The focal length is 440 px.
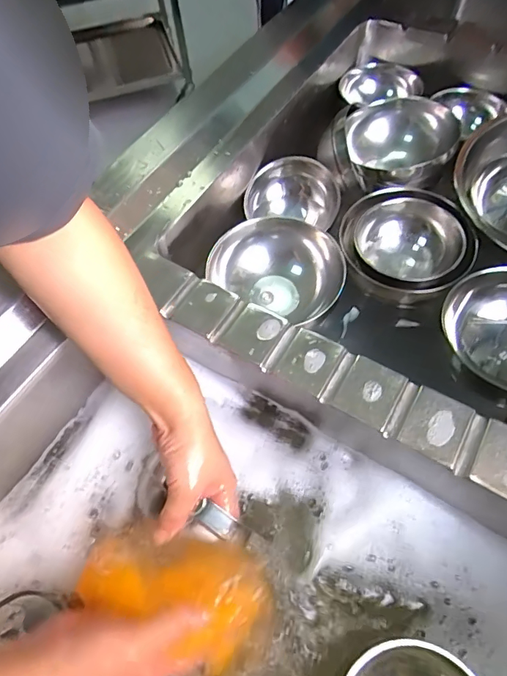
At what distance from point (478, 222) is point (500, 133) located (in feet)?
0.555

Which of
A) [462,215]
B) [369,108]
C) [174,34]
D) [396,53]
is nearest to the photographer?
[462,215]

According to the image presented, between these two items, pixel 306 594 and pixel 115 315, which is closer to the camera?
pixel 115 315

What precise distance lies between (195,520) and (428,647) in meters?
0.201

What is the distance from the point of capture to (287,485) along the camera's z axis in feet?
1.376

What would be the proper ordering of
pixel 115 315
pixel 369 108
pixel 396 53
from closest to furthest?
pixel 115 315 → pixel 369 108 → pixel 396 53

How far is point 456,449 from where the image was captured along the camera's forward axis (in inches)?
12.75

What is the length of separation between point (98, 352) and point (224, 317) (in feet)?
0.380

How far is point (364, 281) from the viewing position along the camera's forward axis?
0.492m

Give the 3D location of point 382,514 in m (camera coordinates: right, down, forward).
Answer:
(0.117, 0.159, 0.398)

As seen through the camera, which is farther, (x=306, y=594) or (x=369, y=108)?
(x=369, y=108)

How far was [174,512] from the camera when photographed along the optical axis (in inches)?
14.11

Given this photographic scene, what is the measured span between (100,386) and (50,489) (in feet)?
0.359

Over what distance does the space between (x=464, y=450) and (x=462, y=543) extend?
12.1 cm

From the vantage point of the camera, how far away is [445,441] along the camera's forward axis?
12.92 inches

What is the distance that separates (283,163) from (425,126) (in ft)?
0.640

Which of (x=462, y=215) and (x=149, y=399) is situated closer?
(x=149, y=399)

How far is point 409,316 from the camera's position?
1.656 ft

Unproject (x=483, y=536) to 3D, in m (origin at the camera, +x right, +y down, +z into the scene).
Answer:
(0.201, 0.174, 0.387)

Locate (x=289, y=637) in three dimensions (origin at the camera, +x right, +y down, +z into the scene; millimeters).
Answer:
(30, 245, 362)

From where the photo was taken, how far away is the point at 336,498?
1.335 feet

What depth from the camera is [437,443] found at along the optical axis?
1.075ft

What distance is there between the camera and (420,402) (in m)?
0.344
